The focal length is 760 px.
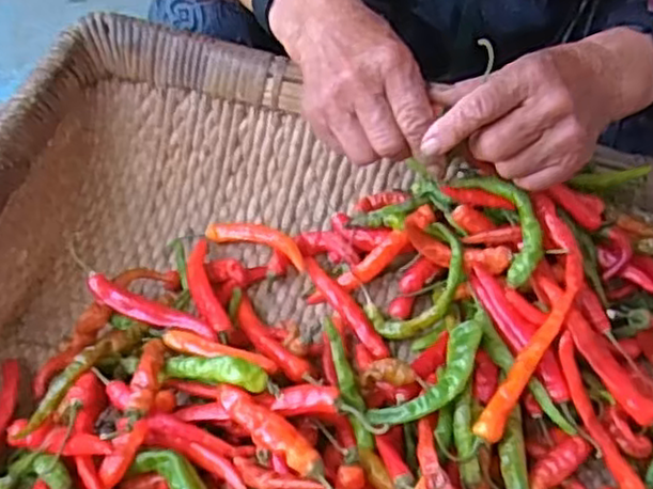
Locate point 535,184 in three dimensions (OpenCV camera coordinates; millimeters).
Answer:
(130, -37, 463)

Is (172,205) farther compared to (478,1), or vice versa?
(478,1)

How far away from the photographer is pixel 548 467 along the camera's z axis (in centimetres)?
44.6

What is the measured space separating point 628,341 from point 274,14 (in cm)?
33.2

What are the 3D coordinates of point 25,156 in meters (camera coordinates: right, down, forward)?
(-0.215, -0.063, 0.551)

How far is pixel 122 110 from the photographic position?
2.044 ft

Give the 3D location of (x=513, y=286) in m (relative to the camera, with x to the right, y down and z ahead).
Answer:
(0.123, 0.028, 0.492)

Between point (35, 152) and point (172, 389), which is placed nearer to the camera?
point (172, 389)

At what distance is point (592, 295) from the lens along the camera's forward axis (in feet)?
1.645

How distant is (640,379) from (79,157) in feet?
1.494

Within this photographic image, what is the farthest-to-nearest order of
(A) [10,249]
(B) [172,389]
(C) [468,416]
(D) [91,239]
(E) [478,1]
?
(E) [478,1]
(D) [91,239]
(A) [10,249]
(B) [172,389]
(C) [468,416]

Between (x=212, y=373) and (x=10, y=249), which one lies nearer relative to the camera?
(x=212, y=373)

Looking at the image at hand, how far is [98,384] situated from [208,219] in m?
0.176

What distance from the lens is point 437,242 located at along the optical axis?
20.62 inches

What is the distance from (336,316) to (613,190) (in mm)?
232

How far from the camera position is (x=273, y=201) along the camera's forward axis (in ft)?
1.990

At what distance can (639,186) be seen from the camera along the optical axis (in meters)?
0.561

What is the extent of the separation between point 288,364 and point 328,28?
21.8 cm

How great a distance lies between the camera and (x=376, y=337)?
53.1 cm

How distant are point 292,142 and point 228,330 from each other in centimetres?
16.8

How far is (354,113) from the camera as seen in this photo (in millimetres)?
457

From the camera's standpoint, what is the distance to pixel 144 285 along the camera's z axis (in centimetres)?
59.5

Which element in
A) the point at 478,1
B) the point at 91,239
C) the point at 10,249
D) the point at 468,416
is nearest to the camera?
the point at 468,416
